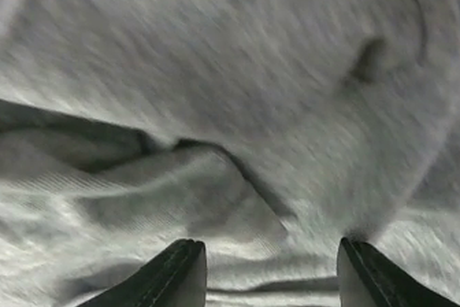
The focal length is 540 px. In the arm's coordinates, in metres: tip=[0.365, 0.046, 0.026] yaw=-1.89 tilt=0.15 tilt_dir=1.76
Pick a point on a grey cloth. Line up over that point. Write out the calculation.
Grey cloth: at (248, 54)
Spot straight below the gripper: (266, 211)
Gap right in the picture ≈ -0.004 m
Gap up in the picture ≈ 0.056 m
Picture right, in the arm's axes = (cos(yaw), sin(yaw)) = (cos(-1.89), sin(-1.89)) = (-0.314, -0.949)
Picture up, in the arm's axes = (-sin(yaw), cos(yaw)) = (0.949, -0.314)
Move = gap right × picture right + gap up × picture up = -0.004 × (-0.314, -0.949) + 0.056 × (0.949, -0.314) = (0.054, -0.014) m
Target = tip + move = (0.365, 0.046) + (0.054, -0.014) = (0.419, 0.032) m
Length of the move = √(0.054² + (-0.014)²) = 0.056 m
Lined up to begin with (within 0.02 m)? 0.056 ≥ 0.02, so no
